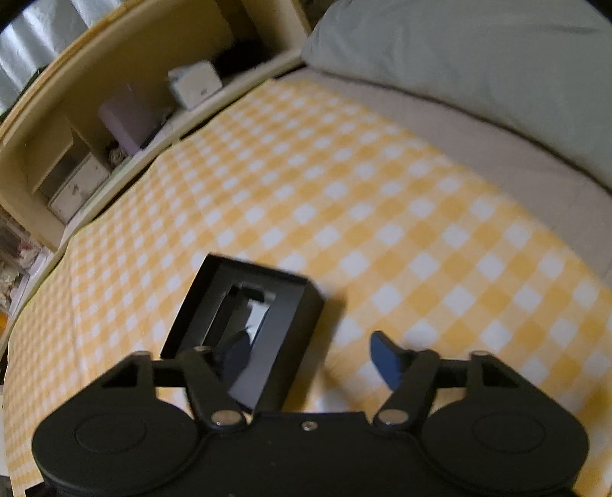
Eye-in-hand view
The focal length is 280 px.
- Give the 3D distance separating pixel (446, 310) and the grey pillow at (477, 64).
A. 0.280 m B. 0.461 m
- A
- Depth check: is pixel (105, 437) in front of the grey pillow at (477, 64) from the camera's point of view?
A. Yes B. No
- A
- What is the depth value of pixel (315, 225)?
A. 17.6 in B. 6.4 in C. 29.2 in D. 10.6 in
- D
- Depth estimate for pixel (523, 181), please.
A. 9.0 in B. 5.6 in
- A
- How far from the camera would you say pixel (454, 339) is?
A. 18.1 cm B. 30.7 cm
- A
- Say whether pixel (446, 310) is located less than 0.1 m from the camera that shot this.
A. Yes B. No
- B
